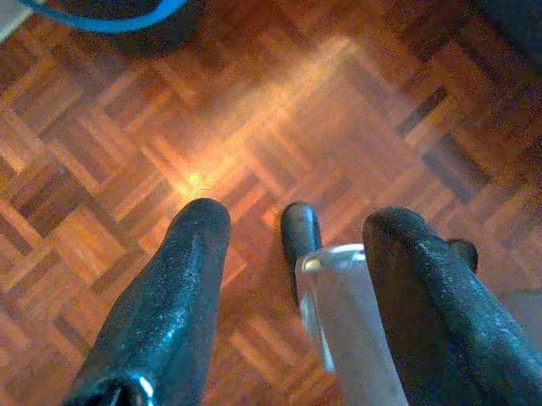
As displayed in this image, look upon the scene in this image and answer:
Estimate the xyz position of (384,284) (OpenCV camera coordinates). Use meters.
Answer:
(0.030, 0.022, 0.091)

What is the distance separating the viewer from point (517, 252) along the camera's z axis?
0.657m

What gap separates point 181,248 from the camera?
2.76 inches

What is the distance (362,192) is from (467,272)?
602 mm

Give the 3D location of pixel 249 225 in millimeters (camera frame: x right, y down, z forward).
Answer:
(-42, 44, 648)

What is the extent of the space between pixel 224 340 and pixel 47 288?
351 millimetres

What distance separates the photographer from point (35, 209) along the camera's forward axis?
0.647 meters

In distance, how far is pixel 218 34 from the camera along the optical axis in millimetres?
654

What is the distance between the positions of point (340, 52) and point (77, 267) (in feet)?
2.139

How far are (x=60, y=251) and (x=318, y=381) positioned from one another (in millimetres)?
548

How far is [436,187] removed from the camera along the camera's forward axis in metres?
0.656

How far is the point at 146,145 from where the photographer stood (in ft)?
2.132

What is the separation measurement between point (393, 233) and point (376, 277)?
18mm

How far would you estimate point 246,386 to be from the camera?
641 millimetres

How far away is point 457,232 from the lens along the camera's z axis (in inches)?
25.82

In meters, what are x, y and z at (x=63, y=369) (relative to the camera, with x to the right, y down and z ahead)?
(-0.392, 0.314, 0.638)

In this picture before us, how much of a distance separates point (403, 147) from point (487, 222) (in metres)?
0.220

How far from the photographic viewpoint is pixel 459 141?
2.159 ft
